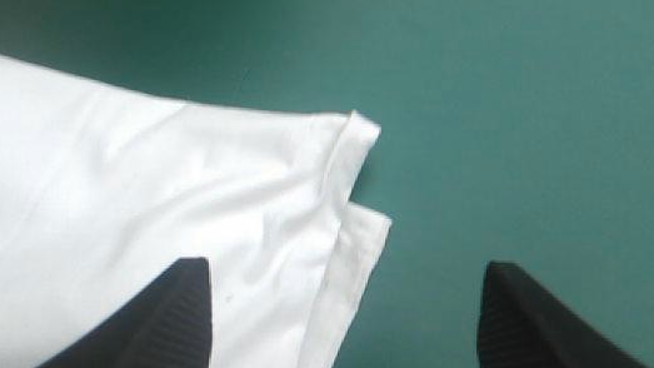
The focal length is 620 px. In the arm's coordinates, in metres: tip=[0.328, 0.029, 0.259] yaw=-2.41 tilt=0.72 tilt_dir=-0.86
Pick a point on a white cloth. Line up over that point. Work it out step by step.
White cloth: at (81, 183)
Going straight down, the gripper lands at: (331, 344)
Gap right in the picture ≈ -0.126 m
Gap up in the picture ≈ 0.073 m
Picture right, in the arm's axes = (cos(yaw), sin(yaw)) = (cos(-2.41), sin(-2.41)) = (-0.744, -0.668)
Picture up, in the arm's axes = (-sin(yaw), cos(yaw)) = (0.668, -0.744)
Move = gap right × picture right + gap up × picture up = -0.126 × (-0.744, -0.668) + 0.073 × (0.668, -0.744) = (0.143, 0.030) m
Goal = tip + move = (0.328, 0.029) + (0.143, 0.030) = (0.471, 0.059) m
Distance to move = √(0.143² + 0.030²) = 0.146 m
Lined up to begin with (within 0.02 m)? 0.146 ≥ 0.02, so no
